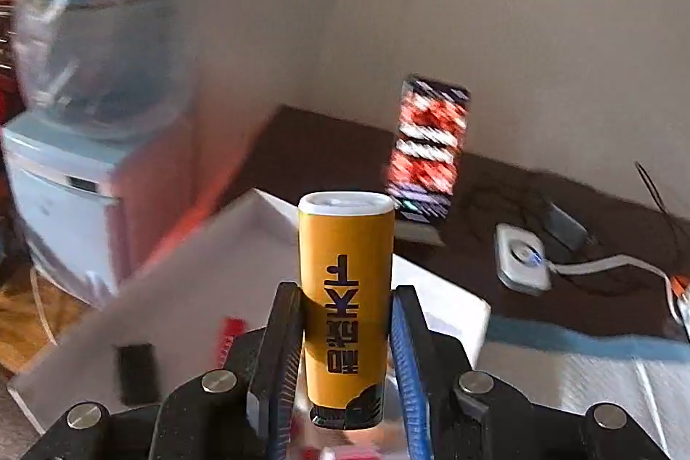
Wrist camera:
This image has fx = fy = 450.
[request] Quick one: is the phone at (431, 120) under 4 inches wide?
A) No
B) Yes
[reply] B
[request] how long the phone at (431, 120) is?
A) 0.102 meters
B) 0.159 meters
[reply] B
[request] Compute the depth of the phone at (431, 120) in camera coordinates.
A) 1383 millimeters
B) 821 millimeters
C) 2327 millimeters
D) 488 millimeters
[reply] D
